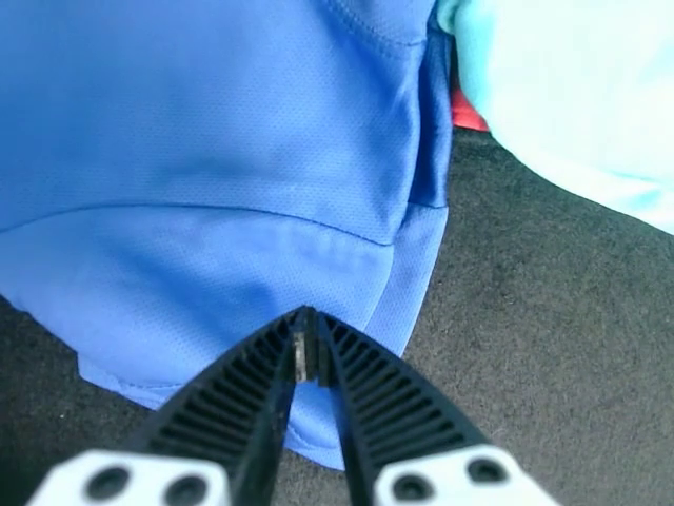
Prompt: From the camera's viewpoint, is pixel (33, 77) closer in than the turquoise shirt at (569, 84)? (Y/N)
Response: N

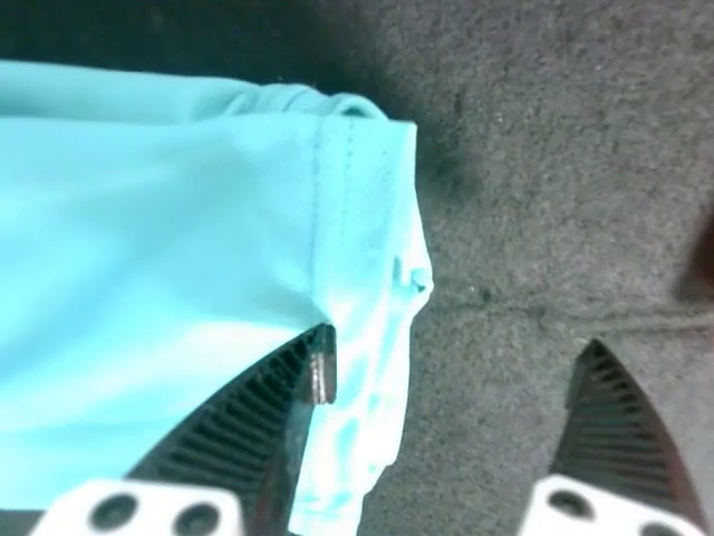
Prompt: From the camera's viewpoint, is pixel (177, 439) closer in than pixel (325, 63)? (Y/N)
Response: Y

